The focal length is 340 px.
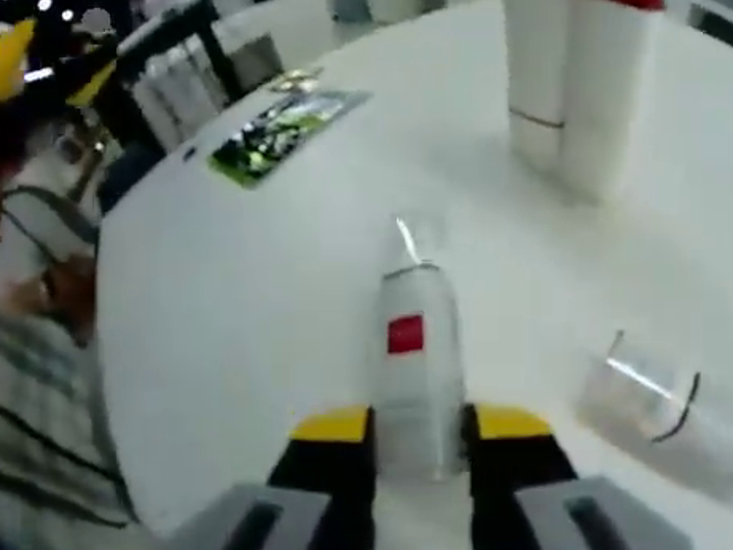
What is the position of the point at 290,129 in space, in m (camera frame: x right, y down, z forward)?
(-0.077, -0.137, 0.294)

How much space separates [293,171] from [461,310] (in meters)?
0.177

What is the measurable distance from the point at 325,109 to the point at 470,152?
0.166m

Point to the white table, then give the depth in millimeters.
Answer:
(231, 294), 200 millimeters

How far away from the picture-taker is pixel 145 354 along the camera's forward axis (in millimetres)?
197

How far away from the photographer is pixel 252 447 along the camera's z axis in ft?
0.464

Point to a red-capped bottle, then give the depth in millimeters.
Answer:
(607, 83), 100 millimeters

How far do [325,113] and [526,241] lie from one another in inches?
9.06

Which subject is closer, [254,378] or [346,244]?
[254,378]

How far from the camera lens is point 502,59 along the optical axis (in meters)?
0.286

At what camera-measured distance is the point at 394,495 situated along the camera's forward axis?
4.46 inches

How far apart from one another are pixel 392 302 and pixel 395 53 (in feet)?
1.238

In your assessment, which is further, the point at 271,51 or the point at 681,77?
the point at 271,51

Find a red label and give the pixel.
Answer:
(407, 333)

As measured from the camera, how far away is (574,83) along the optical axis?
0.119 m

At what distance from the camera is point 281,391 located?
0.505 ft

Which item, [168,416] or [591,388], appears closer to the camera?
[591,388]

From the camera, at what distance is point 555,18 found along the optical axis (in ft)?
0.339

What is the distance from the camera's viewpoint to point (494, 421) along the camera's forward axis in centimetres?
8.4

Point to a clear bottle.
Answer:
(687, 416)

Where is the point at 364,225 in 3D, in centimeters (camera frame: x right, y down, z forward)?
(-0.2, -2.9, 19.8)

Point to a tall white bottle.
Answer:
(539, 31)
